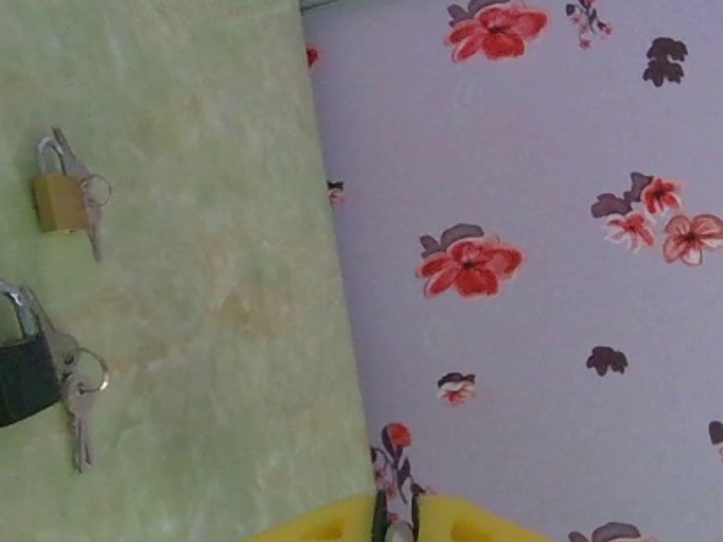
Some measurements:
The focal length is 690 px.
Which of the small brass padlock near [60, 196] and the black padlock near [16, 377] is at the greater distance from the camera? small brass padlock
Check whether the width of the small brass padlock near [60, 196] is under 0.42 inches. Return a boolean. False
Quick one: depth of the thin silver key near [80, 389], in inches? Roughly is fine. 12
